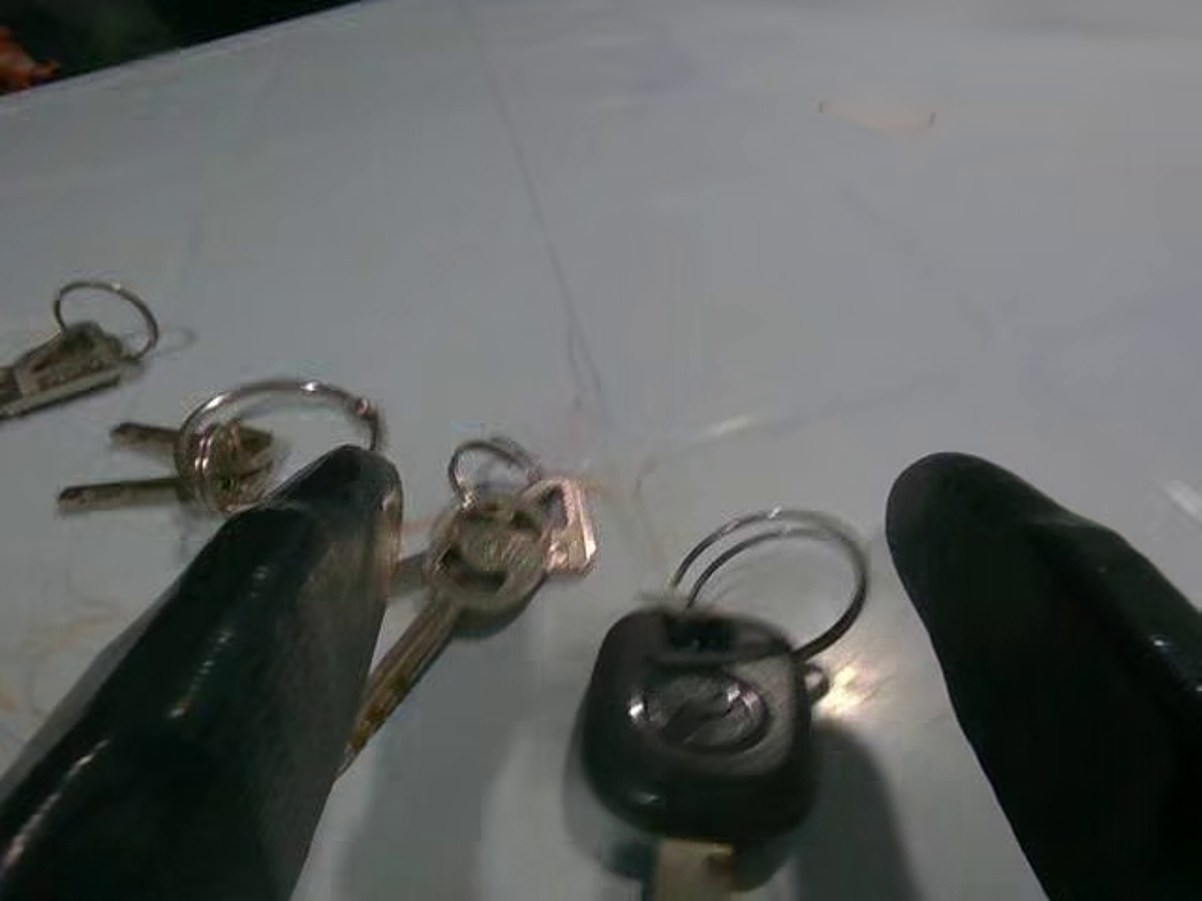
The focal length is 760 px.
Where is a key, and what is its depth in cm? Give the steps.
Pixel: (695, 740)
Edge pixels: (584, 762), (810, 742)
Apparent size = √((810 − 584)² + (762 − 742)²) = 227 px
Physical size ≈ 3.1 cm
Depth = focal length × physical size ÷ apparent size = 760 × 3.1 ÷ 227 = 10.4 cm
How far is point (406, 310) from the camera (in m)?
0.205
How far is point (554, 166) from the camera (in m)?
0.282
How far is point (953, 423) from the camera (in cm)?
16.5
